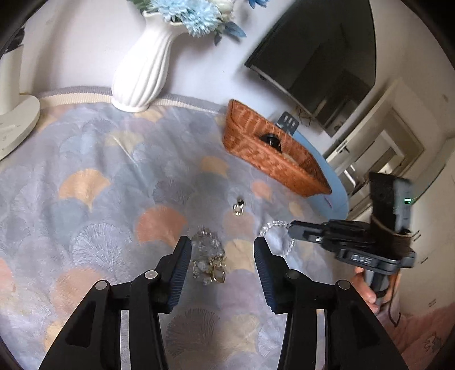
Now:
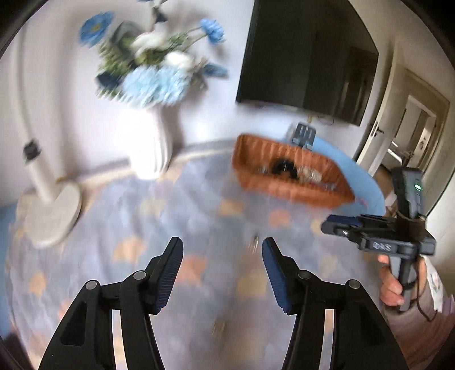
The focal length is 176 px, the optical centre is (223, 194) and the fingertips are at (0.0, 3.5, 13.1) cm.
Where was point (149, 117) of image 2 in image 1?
[160, 39]
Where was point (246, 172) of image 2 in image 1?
[237, 133]
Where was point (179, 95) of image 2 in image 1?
[206, 28]
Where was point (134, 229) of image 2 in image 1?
[95, 161]
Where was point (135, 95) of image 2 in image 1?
[162, 7]
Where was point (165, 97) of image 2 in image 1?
[191, 23]
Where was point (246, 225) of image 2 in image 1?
[230, 187]
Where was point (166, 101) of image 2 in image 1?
[191, 27]
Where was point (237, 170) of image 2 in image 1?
[224, 131]
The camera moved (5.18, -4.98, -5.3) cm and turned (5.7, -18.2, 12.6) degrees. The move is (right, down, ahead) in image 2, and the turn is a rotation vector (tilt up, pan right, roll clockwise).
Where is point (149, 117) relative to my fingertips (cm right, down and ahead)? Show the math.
In image 1: (160, 39)
Lens distortion: too large to triangulate
Depth: about 26.5 cm
Right of the camera: about -12.8 cm
Down from the camera: about -13.4 cm
From the fingertips = (right, down, depth) - fingertips = (-12.8, -13.4, 26.5) - (0.0, 3.5, 13.1) = (-12.8, -16.9, 13.4) cm
Between the fingers? no
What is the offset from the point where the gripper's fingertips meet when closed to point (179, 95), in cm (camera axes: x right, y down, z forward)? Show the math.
In image 1: (206, 28)
Lens distortion: too large to triangulate
Depth: about 24.1 cm
Right of the camera: about -6.9 cm
Down from the camera: about -15.7 cm
From the fingertips = (right, down, depth) - fingertips = (-6.9, -15.7, 24.1) - (0.0, 3.5, 13.1) = (-6.9, -19.2, 11.0) cm
Between the fingers? no
